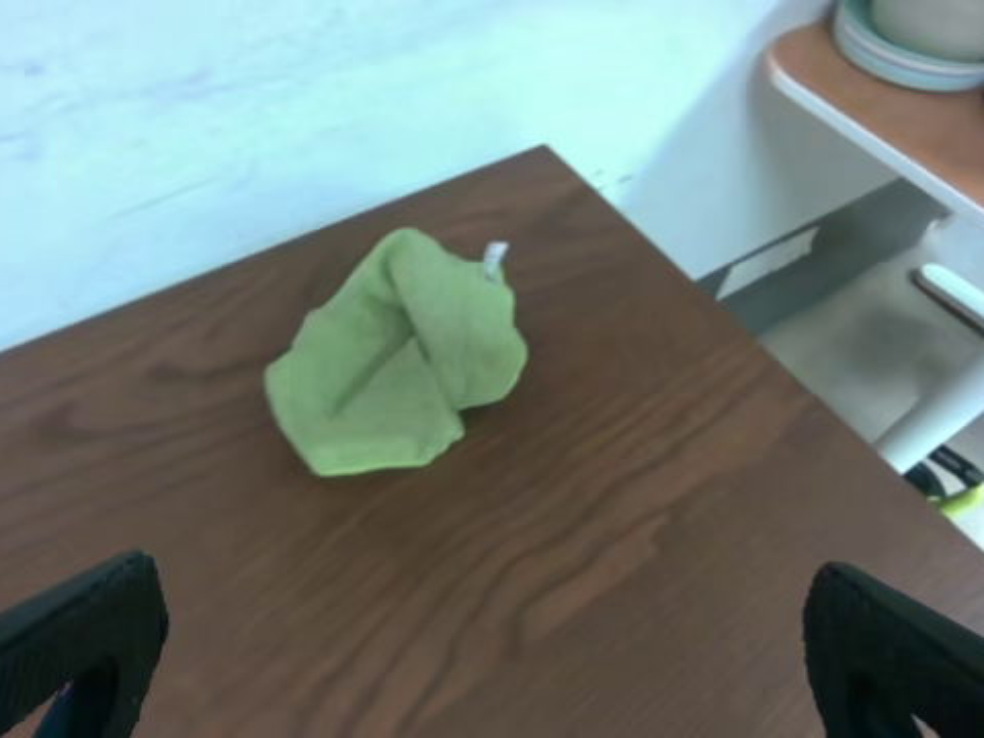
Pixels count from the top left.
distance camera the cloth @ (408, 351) 41.0 cm
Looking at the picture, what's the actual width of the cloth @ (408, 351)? 12.3 cm
